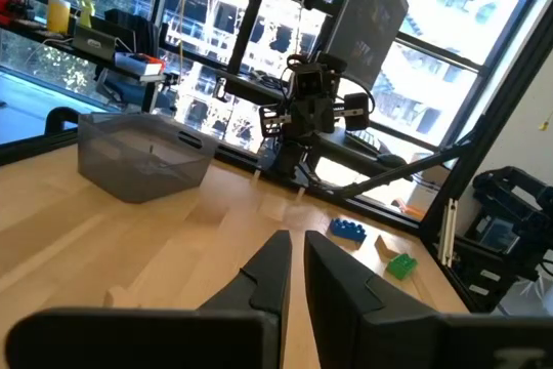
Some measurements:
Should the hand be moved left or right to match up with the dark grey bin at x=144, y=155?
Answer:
Should be left.
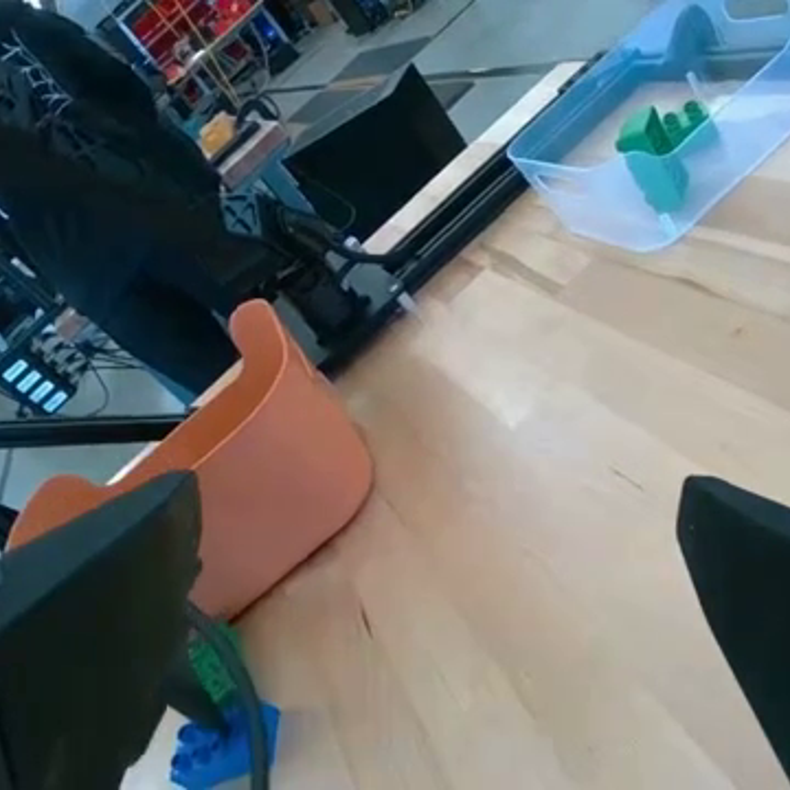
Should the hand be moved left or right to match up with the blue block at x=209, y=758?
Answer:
Should be left.
